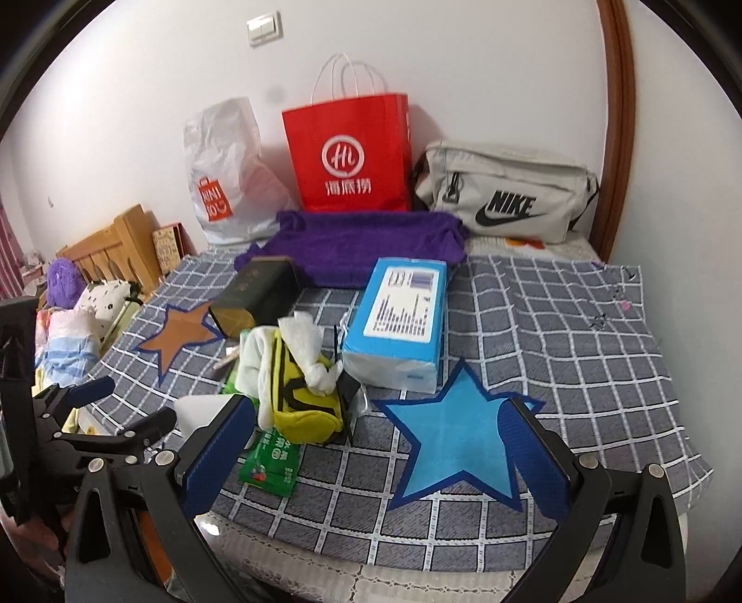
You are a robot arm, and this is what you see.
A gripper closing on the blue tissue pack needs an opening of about 9.0 centimetres.
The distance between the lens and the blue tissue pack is 26.3 centimetres.
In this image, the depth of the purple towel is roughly 50.8 centimetres.
